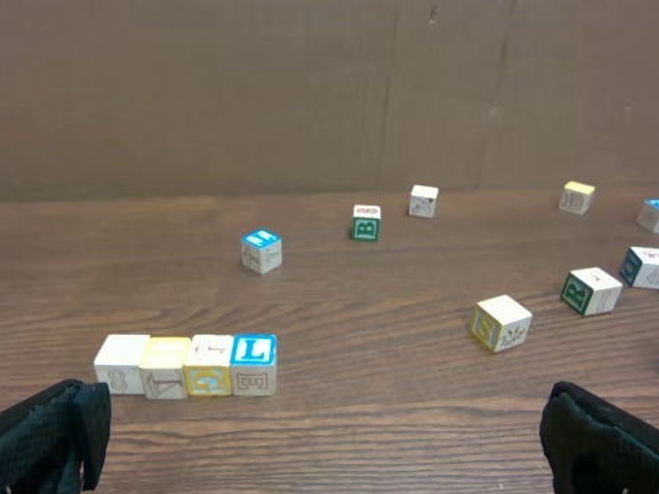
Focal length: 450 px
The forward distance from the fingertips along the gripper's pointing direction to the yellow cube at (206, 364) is 6.3 inches.
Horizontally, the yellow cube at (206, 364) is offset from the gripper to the left.
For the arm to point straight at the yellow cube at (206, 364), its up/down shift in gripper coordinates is 4.9 inches down.
